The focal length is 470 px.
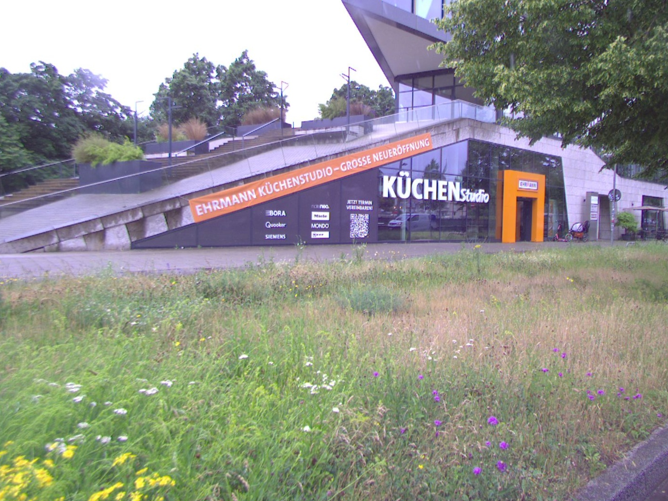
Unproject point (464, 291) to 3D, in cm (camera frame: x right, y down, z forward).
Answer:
(219, 67, 784)

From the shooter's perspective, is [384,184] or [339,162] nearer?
[339,162]

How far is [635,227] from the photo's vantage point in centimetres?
3469

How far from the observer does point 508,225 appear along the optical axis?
26.1 meters

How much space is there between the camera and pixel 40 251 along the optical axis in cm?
1450

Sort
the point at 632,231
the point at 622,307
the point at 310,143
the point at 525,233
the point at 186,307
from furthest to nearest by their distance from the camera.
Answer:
the point at 632,231 → the point at 525,233 → the point at 310,143 → the point at 622,307 → the point at 186,307

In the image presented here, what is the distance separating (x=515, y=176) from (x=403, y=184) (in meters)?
8.32

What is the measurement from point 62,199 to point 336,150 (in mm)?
10081

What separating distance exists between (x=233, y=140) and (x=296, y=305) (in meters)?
21.9

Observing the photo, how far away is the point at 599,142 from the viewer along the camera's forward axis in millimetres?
9891

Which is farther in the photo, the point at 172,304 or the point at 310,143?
the point at 310,143

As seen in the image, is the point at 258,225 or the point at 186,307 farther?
the point at 258,225

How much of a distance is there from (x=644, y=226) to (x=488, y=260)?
35.3 metres

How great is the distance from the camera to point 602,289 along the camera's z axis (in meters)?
8.02

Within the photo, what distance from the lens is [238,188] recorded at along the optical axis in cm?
1756

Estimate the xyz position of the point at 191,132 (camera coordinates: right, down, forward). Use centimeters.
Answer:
(-748, -602, 2548)

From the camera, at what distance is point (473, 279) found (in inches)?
351

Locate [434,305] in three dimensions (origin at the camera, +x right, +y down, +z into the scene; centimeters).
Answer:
(142, 75, 667)

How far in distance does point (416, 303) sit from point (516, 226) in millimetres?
24650

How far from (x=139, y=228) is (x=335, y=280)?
995cm

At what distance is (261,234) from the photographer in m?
18.2

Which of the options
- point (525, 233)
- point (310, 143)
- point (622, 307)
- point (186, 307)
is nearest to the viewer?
point (186, 307)

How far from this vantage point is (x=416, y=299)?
7084 mm
